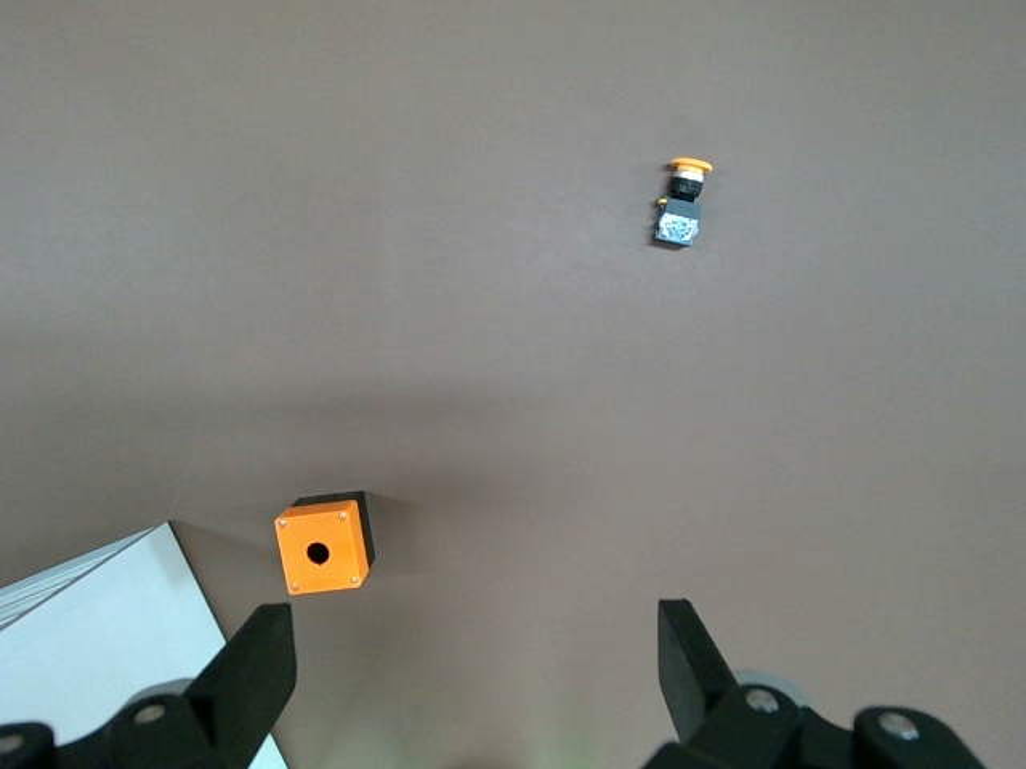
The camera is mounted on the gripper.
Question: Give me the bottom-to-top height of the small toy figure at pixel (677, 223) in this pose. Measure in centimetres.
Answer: 2.8

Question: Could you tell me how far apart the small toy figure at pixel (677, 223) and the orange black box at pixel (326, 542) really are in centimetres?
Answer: 44.4

